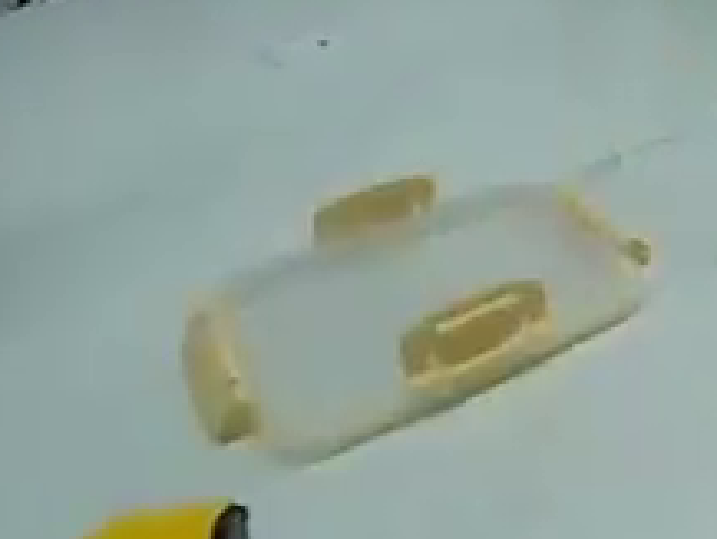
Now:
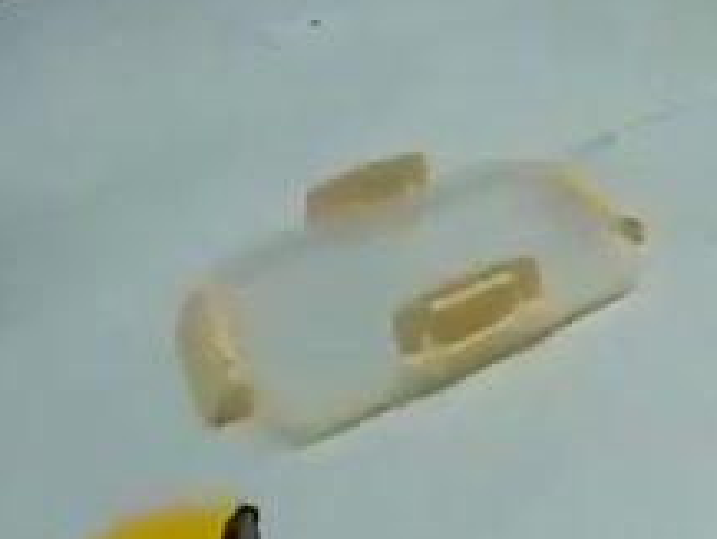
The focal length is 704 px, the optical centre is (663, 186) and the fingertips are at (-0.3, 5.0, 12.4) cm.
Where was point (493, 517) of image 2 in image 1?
[499, 536]
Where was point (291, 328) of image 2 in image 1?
[297, 348]
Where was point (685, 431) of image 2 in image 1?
[691, 452]
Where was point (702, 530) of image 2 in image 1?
out of view
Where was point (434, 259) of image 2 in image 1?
[441, 282]
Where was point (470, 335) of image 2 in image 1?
[475, 356]
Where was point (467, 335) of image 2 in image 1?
[472, 356]
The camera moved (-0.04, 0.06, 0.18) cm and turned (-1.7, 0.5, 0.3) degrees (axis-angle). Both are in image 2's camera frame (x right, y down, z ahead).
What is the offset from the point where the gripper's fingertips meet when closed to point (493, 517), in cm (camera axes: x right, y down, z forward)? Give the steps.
Match in image 1: (499, 536)
Lens distortion: too large to triangulate
Estimated depth ≈ 19.2 cm
Right of the camera ≈ -5.1 cm
Down from the camera ≈ 10.0 cm
Offset = (right, down, depth) − fingertips = (-5.1, 10.0, 19.2) − (-0.3, 5.0, 12.4) = (-4.8, 5.0, 6.8) cm
Between the fingers? no
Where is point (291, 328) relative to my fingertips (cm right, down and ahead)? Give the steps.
Match in image 1: (297, 348)
Lens distortion: too large to triangulate
Estimated depth ≈ 24.7 cm
Right of the camera ≈ -14.7 cm
Down from the camera ≈ 5.6 cm
Offset = (right, down, depth) − fingertips = (-14.7, 5.6, 24.7) − (-0.3, 5.0, 12.4) = (-14.4, 0.6, 12.3) cm
Between the fingers? no
